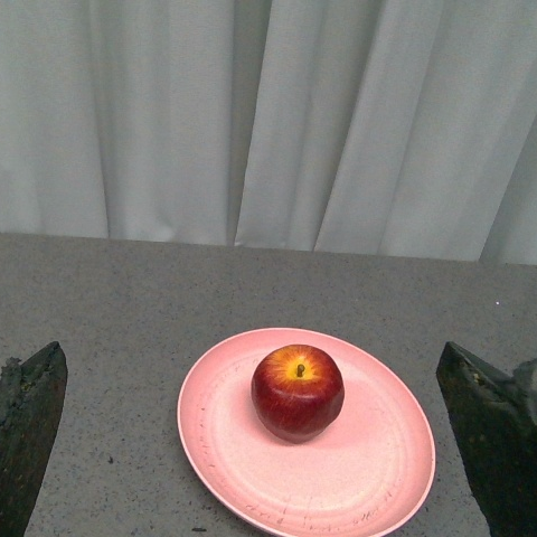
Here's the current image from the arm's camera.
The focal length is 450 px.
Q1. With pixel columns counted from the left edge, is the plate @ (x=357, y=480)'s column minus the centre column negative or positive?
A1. positive

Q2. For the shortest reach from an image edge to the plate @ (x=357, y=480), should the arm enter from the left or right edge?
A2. right

